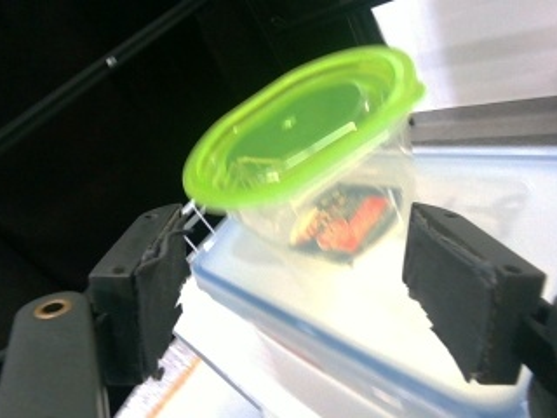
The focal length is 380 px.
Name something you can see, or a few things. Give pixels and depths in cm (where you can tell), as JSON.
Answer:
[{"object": "green-lidded tub", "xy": [314, 175]}, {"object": "blue-lidded container", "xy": [550, 208], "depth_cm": 14.7}]

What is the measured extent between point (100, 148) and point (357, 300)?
1107 mm

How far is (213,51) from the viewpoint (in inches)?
49.78

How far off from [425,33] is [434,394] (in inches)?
67.77

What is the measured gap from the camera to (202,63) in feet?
4.091

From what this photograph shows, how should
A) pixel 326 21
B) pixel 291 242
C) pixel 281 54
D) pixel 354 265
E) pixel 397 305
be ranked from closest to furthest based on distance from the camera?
pixel 397 305, pixel 354 265, pixel 291 242, pixel 326 21, pixel 281 54

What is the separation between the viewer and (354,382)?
146 mm

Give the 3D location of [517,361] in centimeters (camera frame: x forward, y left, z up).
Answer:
(7.3, -4.6, -2.9)

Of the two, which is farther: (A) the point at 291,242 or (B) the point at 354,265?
(A) the point at 291,242

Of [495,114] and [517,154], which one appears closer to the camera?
[517,154]

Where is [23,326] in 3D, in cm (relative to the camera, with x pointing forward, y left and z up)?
(6.1, 4.2, -2.0)

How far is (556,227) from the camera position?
14.0 centimetres

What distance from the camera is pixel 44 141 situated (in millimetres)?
994

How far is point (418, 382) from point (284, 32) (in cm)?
138.4

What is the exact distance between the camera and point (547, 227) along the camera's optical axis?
142 mm

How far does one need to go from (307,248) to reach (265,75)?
133.7 cm

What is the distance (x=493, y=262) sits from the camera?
0.236 ft

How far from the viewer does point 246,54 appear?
53.29 inches
